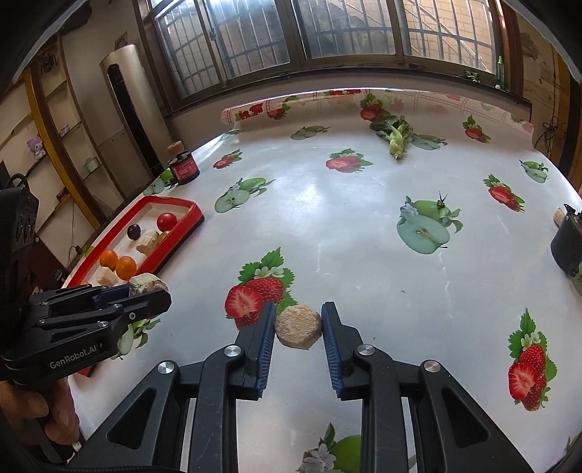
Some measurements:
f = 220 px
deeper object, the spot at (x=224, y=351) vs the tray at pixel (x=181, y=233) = The tray at pixel (x=181, y=233)
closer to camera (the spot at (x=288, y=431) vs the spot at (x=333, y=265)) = The spot at (x=288, y=431)
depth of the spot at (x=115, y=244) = 335 millimetres
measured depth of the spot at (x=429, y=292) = 167 millimetres
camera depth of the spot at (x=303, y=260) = 221 millimetres
